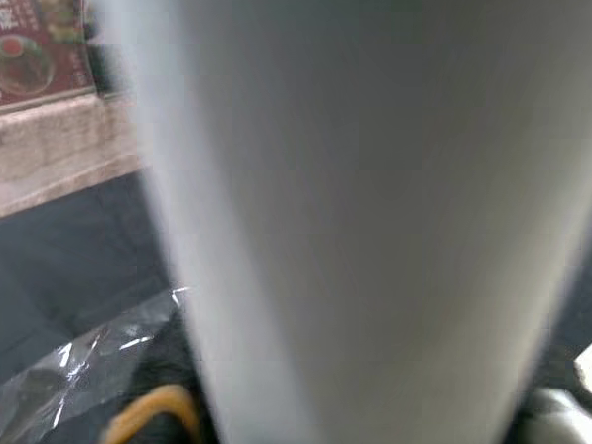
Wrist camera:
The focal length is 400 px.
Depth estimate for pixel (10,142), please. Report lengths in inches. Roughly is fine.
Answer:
24 inches
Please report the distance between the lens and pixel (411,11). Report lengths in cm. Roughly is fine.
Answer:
4 centimeters
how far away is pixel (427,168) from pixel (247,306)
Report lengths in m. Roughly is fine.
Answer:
0.03 meters
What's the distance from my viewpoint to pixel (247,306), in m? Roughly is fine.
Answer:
0.06 meters
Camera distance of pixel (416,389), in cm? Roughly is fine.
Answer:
6 centimeters
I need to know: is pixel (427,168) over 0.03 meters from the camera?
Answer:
yep
